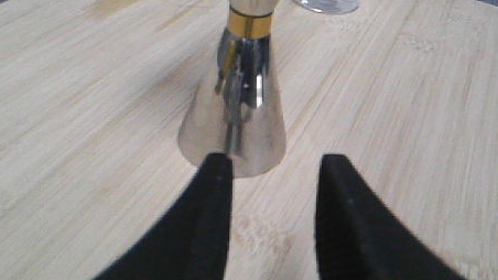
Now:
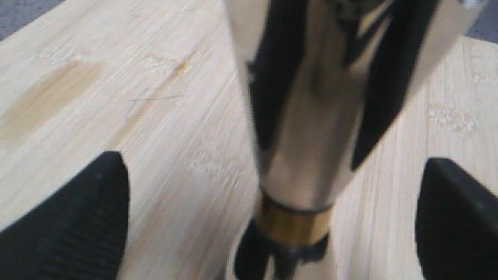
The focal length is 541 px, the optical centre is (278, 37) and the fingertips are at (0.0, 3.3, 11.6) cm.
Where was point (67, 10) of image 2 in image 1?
out of view
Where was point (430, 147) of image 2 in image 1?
[390, 55]
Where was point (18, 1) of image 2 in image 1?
out of view
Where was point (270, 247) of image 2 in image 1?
[232, 37]
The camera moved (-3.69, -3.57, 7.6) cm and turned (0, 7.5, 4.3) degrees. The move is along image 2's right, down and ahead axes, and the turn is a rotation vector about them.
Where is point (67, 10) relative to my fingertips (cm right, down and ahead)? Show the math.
Same point in image 1: out of view, so can't triangulate
Estimated depth ≈ 26.0 cm
Right of the camera = (x - centre x) · depth / focal length = (67 - 278) · 26.0 / 541 = -10.1 cm
Down from the camera = (y - centre y) · depth / focal length = (10 - 37) · 26.0 / 541 = -1.3 cm
From the fingertips = (right, down, depth) - fingertips = (-10.1, -1.3, 26.0) - (0.0, 3.3, 11.6) = (-10.1, -4.6, 14.4) cm
Between the fingers? no
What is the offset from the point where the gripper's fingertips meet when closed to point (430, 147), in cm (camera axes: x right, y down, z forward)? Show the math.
Same point in image 1: (390, 55)
Lens distortion: small
Without the rotation = (390, 55) rotated by (0, -7.5, -4.3) degrees = (319, 49)
Disparity in x = 319 - 430 = -111 px
Pixels from centre = 319 - 278 = 41 px
Depth = (focal length · move right - pixels from centre · move ahead) / disparity = (541 · (-3.69) - 41 · 7.6) / (-111) = (-1996.29 - 311.6) / (-111) = -2307.89 / (-111) = 20.8 cm
Right of the camera = (x - centre x) · depth / focal length = (430 - 278) · 20.8 / 541 = 5.8 cm
Down from the camera = (y - centre y) · depth / focal length = (147 - 37) · 20.8 / 541 = 4.2 cm
From the fingertips = (right, down, depth) - fingertips = (5.8, 4.2, 20.8) - (0.0, 3.3, 11.6) = (5.8, 0.9, 9.2) cm
Between the fingers? no
